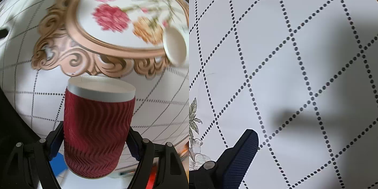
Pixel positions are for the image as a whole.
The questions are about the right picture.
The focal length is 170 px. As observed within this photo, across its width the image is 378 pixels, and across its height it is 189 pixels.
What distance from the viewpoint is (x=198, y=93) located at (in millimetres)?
185

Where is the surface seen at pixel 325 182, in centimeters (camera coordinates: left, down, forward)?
(-4.0, 9.4, 15.1)

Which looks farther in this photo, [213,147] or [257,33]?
[213,147]

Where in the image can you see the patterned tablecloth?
(289, 63)

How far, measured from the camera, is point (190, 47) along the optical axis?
0.605 feet

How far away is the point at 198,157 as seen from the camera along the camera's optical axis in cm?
19.7

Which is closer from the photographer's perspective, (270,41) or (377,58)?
(377,58)

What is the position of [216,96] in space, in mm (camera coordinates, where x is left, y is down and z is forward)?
(78, 3, 177)

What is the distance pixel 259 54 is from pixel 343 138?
0.114 m

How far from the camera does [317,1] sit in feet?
0.449

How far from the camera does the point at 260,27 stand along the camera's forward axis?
6.10 inches

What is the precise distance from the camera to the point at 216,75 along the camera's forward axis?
0.571 feet

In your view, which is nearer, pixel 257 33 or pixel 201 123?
pixel 257 33

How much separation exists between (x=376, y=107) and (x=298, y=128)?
7.6 cm

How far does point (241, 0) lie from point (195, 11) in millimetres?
76

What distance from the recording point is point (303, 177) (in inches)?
6.20

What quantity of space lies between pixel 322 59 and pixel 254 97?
75 mm

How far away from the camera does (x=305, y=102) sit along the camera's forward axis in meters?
0.149
